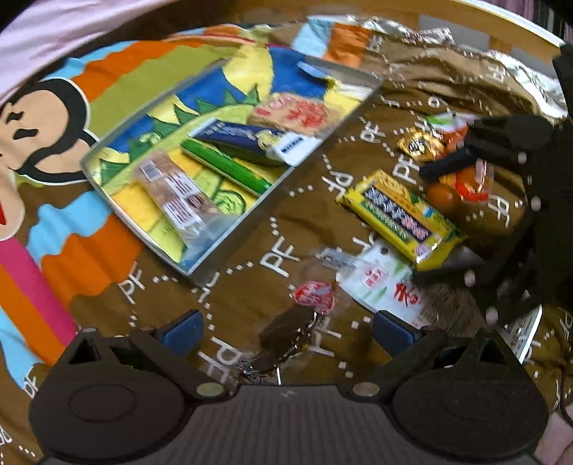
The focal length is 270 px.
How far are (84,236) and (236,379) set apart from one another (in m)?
0.204

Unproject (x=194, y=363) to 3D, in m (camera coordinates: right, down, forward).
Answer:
(-0.061, 0.076, 0.155)

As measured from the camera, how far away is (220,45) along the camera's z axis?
0.392 metres

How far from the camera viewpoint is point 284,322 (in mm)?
169

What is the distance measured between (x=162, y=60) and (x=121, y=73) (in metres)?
0.074

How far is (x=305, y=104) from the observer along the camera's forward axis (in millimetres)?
283

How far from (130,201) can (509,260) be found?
0.328 metres

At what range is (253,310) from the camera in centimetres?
18.2

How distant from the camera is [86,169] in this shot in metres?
0.249

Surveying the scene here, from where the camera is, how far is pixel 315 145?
0.230m

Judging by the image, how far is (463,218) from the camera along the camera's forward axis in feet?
0.644

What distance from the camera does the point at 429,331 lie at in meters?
0.088

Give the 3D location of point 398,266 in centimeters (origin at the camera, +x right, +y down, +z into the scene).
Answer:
(8.2, 1.4, 18.7)

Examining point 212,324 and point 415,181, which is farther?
point 415,181

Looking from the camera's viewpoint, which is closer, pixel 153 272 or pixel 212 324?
pixel 212 324

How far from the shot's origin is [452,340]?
0.079m

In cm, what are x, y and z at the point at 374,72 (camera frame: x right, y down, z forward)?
(13.6, -27.7, 33.4)

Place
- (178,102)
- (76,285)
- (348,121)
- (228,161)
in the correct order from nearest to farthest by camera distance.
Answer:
(76,285) → (228,161) → (348,121) → (178,102)

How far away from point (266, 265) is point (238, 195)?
3.25 inches

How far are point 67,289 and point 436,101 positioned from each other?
46.2 cm

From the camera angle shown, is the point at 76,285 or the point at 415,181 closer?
the point at 76,285

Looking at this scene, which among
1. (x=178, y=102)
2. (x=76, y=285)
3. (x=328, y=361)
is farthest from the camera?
(x=178, y=102)

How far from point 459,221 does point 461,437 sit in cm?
20.5
